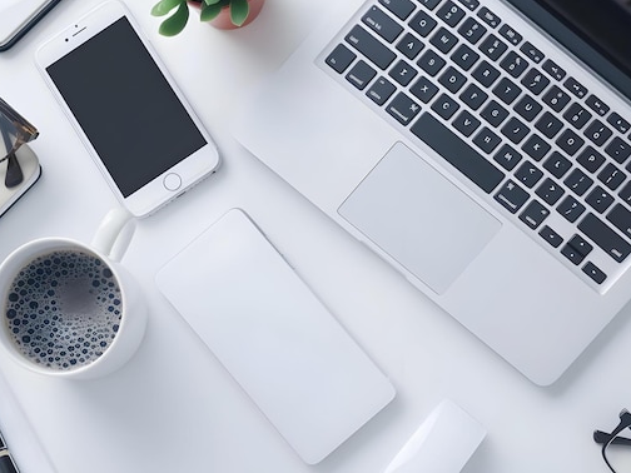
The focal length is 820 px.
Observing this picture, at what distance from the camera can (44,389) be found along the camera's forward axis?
0.79m

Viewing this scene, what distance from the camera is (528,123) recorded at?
0.74m

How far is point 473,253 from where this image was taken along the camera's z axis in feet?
2.46

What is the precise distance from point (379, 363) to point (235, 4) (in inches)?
13.8

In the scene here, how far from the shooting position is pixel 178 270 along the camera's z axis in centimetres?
78

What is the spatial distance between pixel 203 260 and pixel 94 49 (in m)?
0.23

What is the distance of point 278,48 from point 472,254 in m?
0.27

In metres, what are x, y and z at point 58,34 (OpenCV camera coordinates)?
(-0.25, -0.19, 0.79)

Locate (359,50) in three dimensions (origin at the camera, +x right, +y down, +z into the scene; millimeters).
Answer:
(41, -170, 751)

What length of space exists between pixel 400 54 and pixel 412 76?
0.02m

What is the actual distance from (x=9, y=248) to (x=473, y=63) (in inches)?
18.8

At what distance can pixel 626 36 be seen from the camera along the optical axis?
0.69 metres

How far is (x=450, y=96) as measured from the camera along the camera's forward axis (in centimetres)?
74

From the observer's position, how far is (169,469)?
78cm

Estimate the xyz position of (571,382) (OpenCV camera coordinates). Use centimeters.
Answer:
(24, 14, 76)

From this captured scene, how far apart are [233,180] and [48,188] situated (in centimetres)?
18

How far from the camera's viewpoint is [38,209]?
0.80m

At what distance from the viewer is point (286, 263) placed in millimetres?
770
